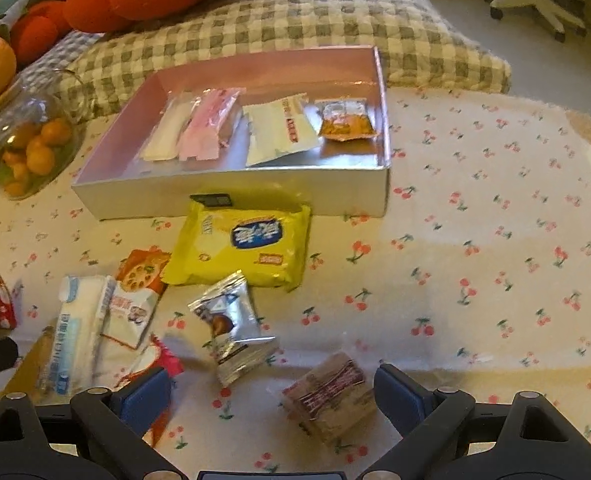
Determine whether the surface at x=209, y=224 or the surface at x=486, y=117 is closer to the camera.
The surface at x=209, y=224.
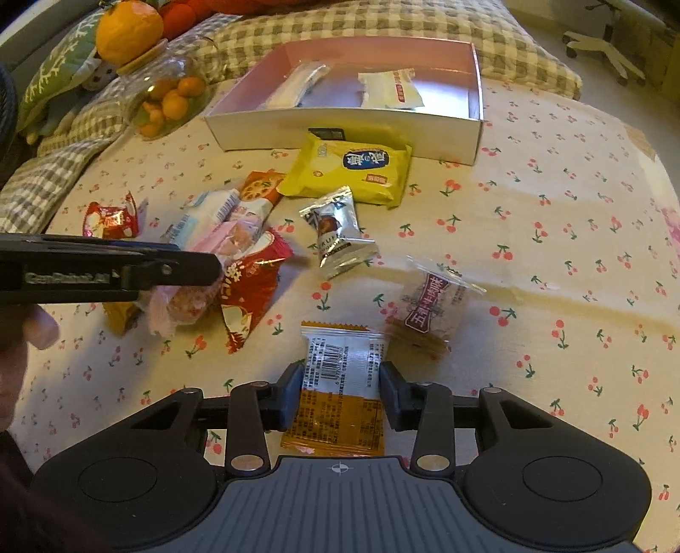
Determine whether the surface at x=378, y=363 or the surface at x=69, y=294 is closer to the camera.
The surface at x=69, y=294.
